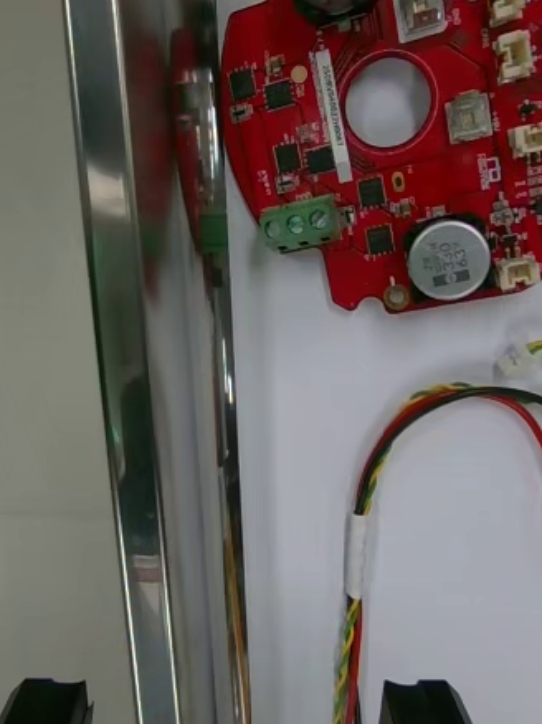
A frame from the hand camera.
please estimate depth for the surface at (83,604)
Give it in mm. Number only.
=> 184
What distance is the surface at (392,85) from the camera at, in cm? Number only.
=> 14.6
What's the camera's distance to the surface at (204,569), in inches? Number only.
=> 6.3
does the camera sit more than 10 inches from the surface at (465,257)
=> nope
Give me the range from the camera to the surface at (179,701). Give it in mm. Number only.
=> 152
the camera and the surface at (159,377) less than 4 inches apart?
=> nope
